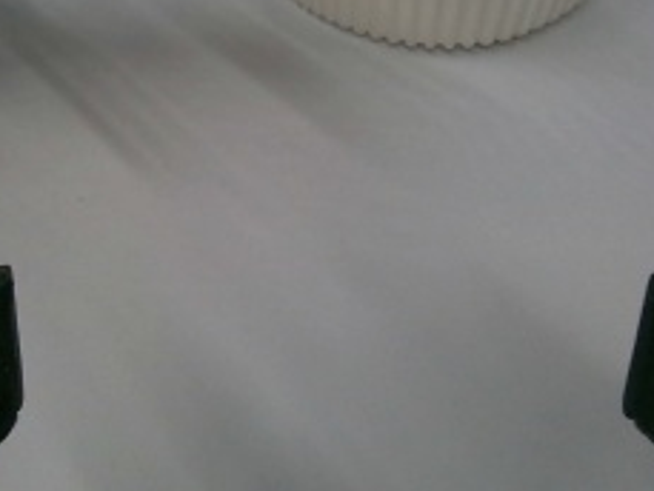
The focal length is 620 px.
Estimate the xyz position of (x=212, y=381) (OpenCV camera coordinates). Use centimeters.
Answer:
(-3.1, 3.7, 16.7)

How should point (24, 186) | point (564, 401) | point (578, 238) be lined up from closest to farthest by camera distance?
point (564, 401) < point (578, 238) < point (24, 186)

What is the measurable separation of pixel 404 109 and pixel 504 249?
0.067 meters

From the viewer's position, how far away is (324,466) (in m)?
0.153

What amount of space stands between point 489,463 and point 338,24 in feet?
0.582

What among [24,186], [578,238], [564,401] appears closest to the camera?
[564,401]

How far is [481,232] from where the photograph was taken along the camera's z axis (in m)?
0.194

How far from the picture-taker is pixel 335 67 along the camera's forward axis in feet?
0.795

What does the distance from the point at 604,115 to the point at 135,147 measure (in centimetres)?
16.4

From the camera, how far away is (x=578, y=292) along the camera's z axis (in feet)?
0.592

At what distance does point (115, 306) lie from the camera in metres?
0.181

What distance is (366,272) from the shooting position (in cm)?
18.6

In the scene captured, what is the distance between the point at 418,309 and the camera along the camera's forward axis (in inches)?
7.02

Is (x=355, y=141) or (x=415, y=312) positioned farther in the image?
(x=355, y=141)

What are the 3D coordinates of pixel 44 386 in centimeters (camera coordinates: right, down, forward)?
(-7.9, 4.0, 16.6)

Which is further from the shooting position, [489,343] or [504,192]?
[504,192]

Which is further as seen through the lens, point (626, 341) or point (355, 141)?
point (355, 141)

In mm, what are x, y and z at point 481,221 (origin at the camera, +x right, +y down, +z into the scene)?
(46, -8, 196)

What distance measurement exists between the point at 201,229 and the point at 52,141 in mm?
77

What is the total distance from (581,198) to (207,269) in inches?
4.61

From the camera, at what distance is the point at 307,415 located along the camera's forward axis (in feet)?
0.527

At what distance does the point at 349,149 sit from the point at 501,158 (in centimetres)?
5.0

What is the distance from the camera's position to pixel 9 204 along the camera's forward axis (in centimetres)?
20.7
